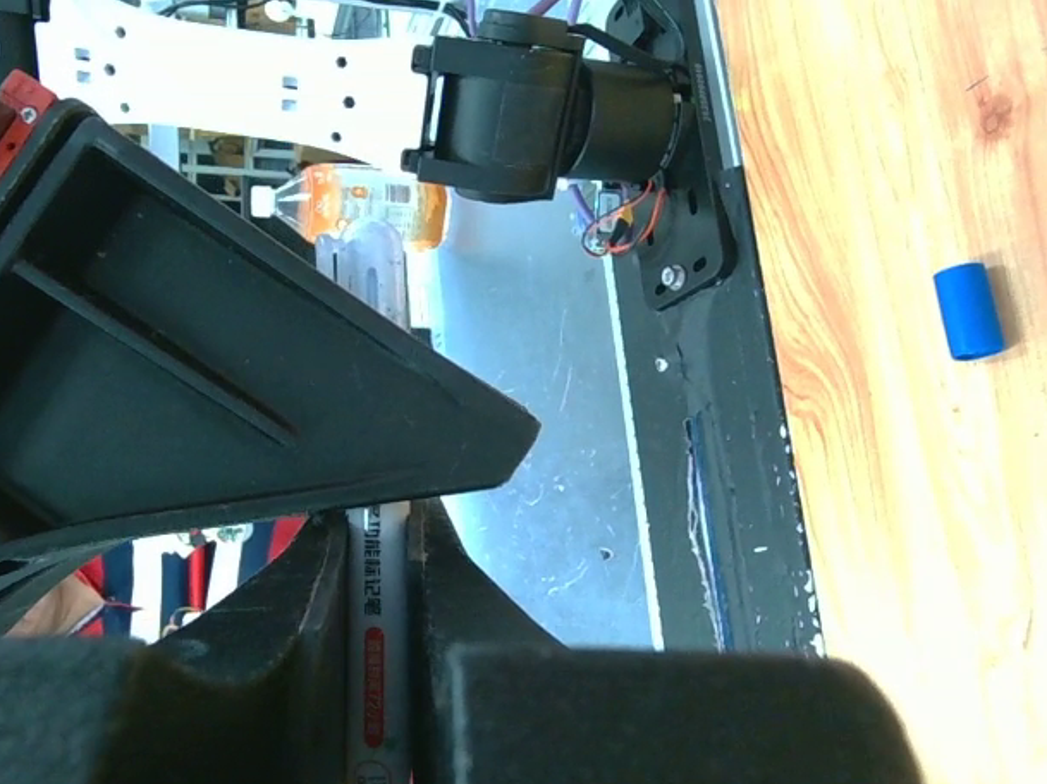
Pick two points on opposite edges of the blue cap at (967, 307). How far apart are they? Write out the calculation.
Physical size ≈ 3.2 cm
Edge pixels: (957, 265), (979, 356)
Size in the image = √((979 − 957)² + (356 − 265)²) = 94 px
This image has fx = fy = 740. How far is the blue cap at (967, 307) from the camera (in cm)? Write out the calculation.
Distance = focal length × physical size / size in the image = 740 × 3.2 / 94 = 25.2 cm
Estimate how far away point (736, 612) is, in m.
0.377
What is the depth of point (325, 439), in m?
0.114
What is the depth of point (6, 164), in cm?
10.2
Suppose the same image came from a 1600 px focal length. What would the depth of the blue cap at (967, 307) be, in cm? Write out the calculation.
Distance = focal length × physical size / size in the image = 1600 × 3.2 / 94 = 54.5 cm
